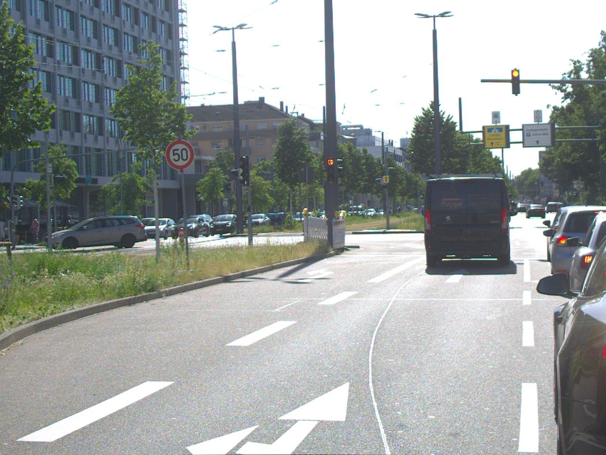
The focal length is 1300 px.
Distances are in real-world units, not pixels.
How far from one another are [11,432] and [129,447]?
1.07 meters

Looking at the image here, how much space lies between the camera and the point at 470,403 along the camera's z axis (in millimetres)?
10089

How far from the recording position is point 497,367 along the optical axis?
40.1 feet

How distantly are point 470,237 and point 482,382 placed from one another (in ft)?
66.4

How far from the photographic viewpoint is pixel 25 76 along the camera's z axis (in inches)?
913

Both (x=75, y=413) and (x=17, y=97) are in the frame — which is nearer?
(x=75, y=413)

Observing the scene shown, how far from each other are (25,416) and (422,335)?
259 inches

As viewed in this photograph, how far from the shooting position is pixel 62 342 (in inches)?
577

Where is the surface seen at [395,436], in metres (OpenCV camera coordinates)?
(0.62, 1.38, 8.63)

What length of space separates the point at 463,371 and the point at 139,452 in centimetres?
446

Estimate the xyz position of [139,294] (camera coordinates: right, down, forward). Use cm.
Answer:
(-262, 107, 2082)

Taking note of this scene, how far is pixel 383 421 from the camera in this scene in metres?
9.33

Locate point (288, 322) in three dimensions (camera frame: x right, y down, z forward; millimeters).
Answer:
(-196, 1232, 16907)

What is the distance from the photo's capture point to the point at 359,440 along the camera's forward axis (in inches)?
337

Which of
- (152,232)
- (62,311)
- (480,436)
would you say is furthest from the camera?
(152,232)

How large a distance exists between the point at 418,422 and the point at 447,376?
8.45ft

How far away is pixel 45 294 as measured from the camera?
20178 millimetres

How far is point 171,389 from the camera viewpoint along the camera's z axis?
35.8 ft

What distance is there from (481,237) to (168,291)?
11.6 metres

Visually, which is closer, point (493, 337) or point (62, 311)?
point (493, 337)

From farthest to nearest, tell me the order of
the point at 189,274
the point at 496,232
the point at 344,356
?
the point at 496,232, the point at 189,274, the point at 344,356

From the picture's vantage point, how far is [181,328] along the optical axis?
1624 cm

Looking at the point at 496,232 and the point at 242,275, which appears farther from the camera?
the point at 496,232
